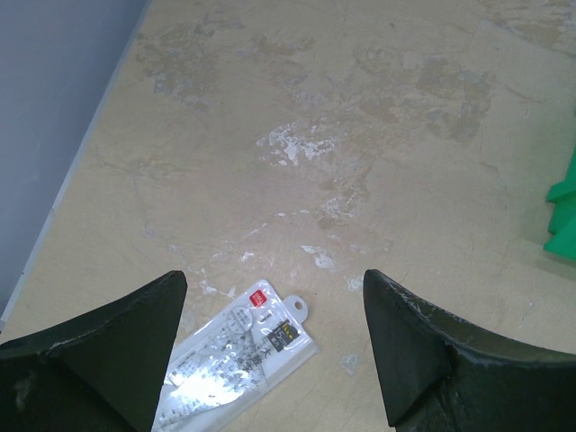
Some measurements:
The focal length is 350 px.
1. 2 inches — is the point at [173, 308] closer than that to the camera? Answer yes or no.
No.
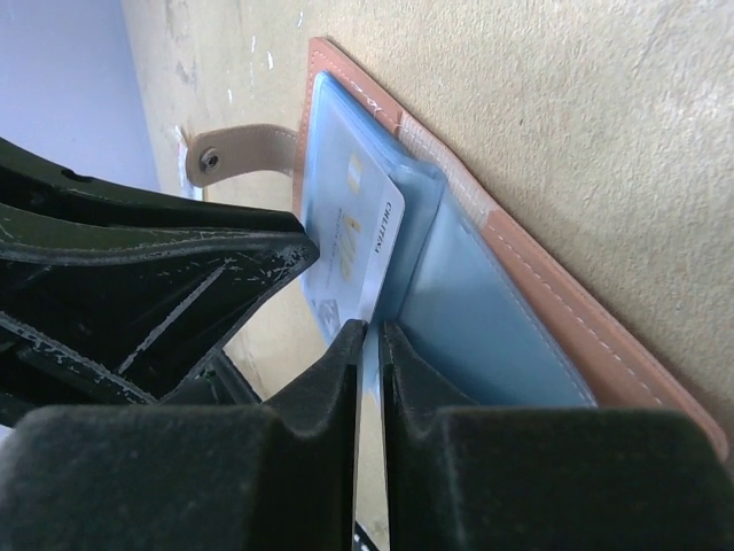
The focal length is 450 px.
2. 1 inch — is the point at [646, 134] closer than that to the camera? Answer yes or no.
No.
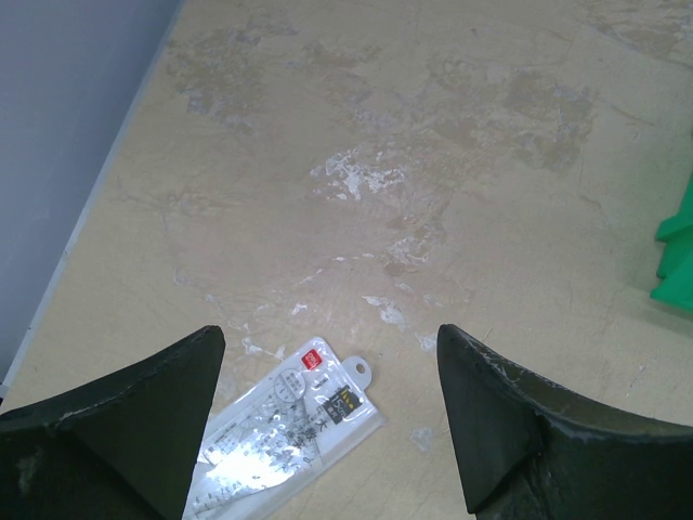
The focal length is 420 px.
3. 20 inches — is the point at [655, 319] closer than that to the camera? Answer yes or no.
Yes.
